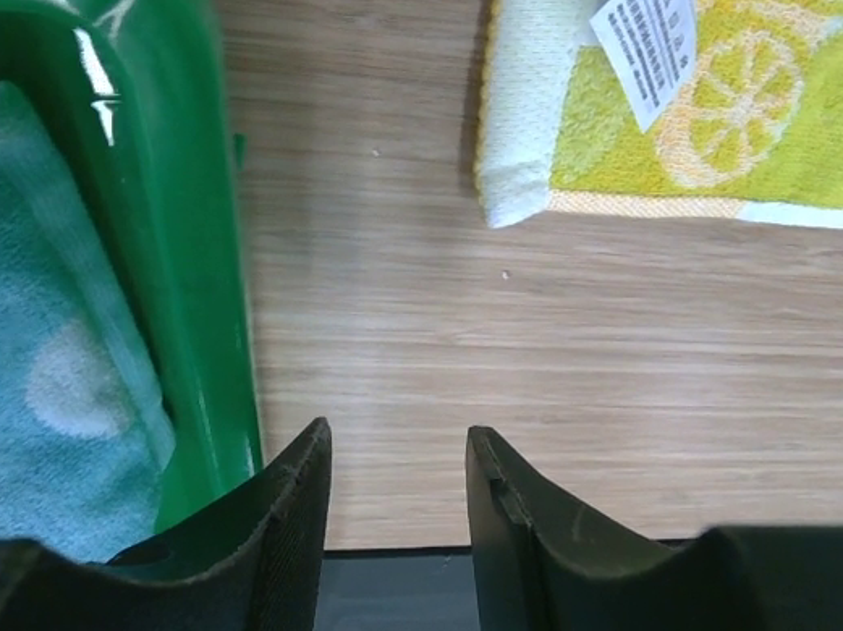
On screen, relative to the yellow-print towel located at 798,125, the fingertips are lower.
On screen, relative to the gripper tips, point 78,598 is lower.
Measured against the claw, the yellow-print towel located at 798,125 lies right.
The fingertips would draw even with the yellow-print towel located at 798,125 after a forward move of 2.5 inches.
